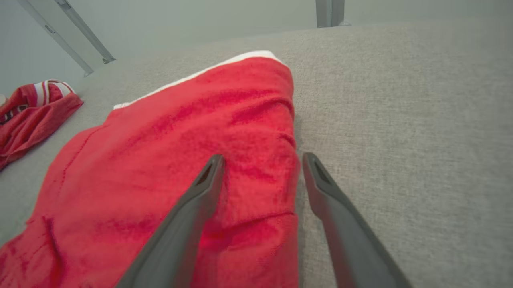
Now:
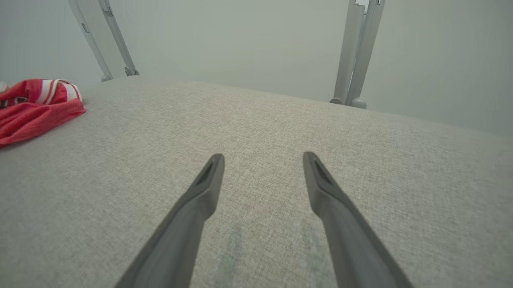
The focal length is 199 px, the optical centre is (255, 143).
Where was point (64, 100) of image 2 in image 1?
[60, 97]
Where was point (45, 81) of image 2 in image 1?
[36, 85]
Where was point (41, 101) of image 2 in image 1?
[41, 103]
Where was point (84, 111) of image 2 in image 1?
[82, 102]
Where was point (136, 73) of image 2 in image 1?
[113, 59]
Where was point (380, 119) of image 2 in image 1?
[356, 28]
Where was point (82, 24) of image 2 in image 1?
[45, 25]
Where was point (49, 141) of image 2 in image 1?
[63, 135]
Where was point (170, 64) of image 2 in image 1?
[144, 40]
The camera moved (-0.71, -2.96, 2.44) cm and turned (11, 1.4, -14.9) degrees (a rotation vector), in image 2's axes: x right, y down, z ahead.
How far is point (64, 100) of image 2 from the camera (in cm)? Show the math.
Same point in image 1: (60, 97)
Lens distortion: too large to triangulate
Estimated depth ~ 31.3 cm
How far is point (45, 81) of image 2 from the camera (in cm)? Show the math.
Same point in image 1: (36, 85)
Lens distortion: too large to triangulate
Estimated depth ~ 29.4 cm
